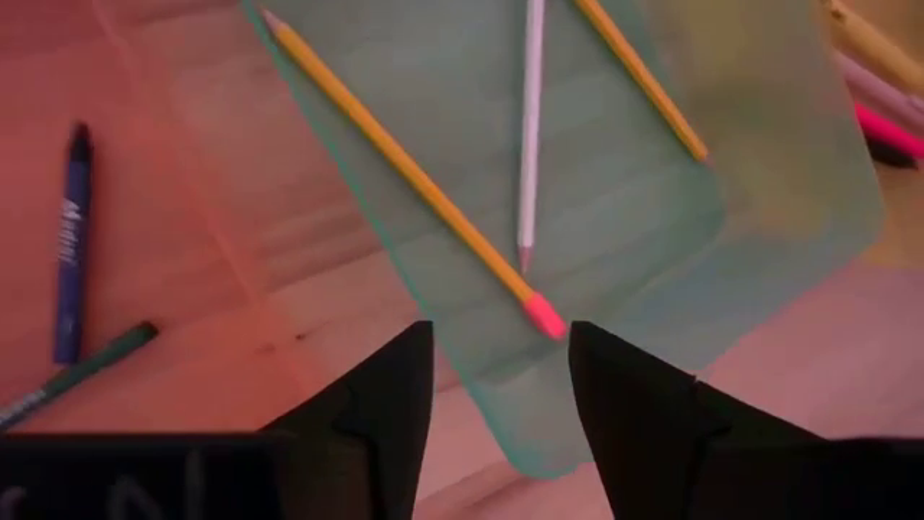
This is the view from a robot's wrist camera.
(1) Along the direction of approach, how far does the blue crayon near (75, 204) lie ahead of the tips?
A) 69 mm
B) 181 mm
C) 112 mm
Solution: A
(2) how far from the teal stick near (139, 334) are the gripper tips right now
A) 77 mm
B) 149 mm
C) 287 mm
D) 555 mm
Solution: B
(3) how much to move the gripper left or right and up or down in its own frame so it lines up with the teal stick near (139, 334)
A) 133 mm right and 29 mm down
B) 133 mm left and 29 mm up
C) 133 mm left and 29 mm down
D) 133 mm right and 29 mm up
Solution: C
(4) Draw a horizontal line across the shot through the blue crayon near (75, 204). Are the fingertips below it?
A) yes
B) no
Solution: A
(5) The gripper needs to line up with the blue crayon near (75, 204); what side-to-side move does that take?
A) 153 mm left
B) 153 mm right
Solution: A
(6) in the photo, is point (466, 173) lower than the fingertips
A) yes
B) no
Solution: B
